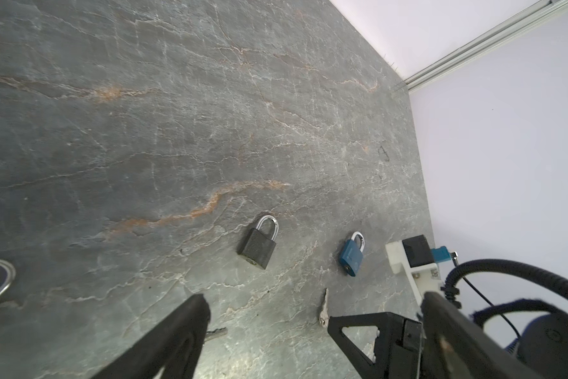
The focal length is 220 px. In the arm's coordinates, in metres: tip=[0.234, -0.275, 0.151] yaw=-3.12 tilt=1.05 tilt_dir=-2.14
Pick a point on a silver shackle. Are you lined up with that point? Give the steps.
Silver shackle: pixel (266, 217)
Spot straight below the gripper: (197, 289)
Gap right in the picture ~ 0.059 m
Gap up in the picture ~ 0.066 m
Picture right, in the arm's axes = (cos(yaw), sin(yaw)) = (cos(-3.12), sin(-3.12)) = (-1.000, -0.022)
Picture up, in the arm's axes = (-sin(yaw), cos(yaw)) = (0.022, -1.000)
Move = gap right * picture right + gap up * picture up = 0.059 * (-1.000, -0.022) + 0.066 * (0.022, -1.000) = (-0.058, -0.067) m
Target = tip + move = (0.234, -0.275) + (-0.058, -0.067) = (0.176, -0.342) m
Length of the move = sqrt((-0.058)**2 + (-0.067)**2) = 0.089 m
Lined up (within 0.02 m)? 0.089 >= 0.02, so no
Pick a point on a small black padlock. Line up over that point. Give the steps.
Small black padlock: pixel (256, 252)
Spot straight below the gripper: (197, 289)
Gap right in the picture ~ 0.046 m
Gap up in the picture ~ 0.030 m
Picture right, in the arm's axes = (cos(yaw), sin(yaw)) = (cos(-3.12), sin(-3.12)) = (-1.000, -0.022)
Picture up, in the arm's axes = (-sin(yaw), cos(yaw)) = (0.022, -1.000)
Move = gap right * picture right + gap up * picture up = 0.046 * (-1.000, -0.022) + 0.030 * (0.022, -1.000) = (-0.045, -0.031) m
Target = tip + move = (0.234, -0.275) + (-0.045, -0.031) = (0.189, -0.306) m
Length of the move = sqrt((-0.045)**2 + (-0.031)**2) = 0.055 m
Lined up to begin with (within 0.02 m)? 0.055 >= 0.02, so no
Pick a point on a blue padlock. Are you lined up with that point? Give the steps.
Blue padlock: pixel (351, 255)
Spot straight below the gripper: (197, 289)
Gap right in the picture ~ 0.202 m
Gap up in the picture ~ 0.030 m
Picture right, in the arm's axes = (cos(yaw), sin(yaw)) = (cos(-3.12), sin(-3.12)) = (-1.000, -0.022)
Picture up, in the arm's axes = (-sin(yaw), cos(yaw)) = (0.022, -1.000)
Move = gap right * picture right + gap up * picture up = 0.202 * (-1.000, -0.022) + 0.030 * (0.022, -1.000) = (-0.201, -0.034) m
Target = tip + move = (0.234, -0.275) + (-0.201, -0.034) = (0.033, -0.309) m
Length of the move = sqrt((-0.201)**2 + (-0.034)**2) = 0.204 m
Lined up (within 0.02 m)? 0.204 >= 0.02, so no
